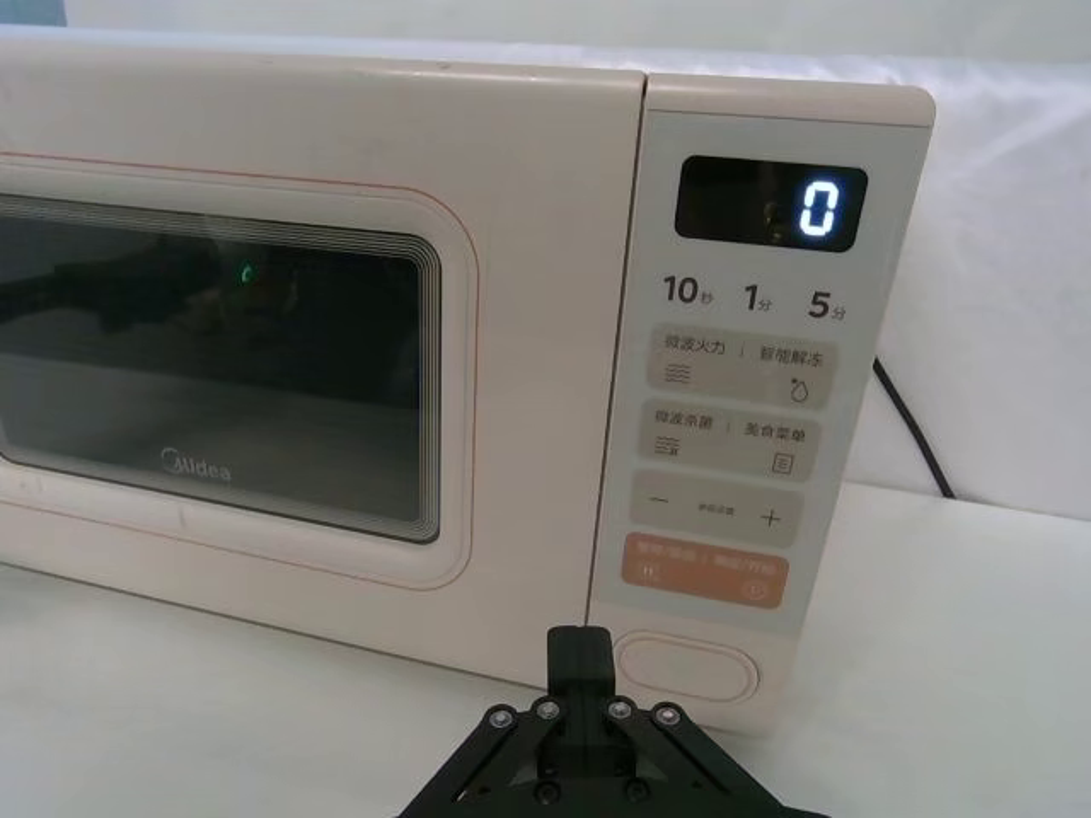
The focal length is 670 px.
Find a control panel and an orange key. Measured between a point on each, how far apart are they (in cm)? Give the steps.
Control panel: at (742, 426), depth ≈ 22.5 cm
Orange key: at (706, 570), depth ≈ 24.8 cm
Gap across the image ≈ 5.4 cm
Depth gap = 24.8 - 22.5 = 2.3 cm
Distance = sqrt(gap across the image^2 + depth gap^2) = sqrt(5.4^2 + 2.3^2) = 5.9 cm
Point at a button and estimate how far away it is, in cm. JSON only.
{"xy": [686, 670], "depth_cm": 26.6}
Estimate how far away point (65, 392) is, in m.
0.296
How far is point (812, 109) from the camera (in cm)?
18.7
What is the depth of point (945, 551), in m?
0.447
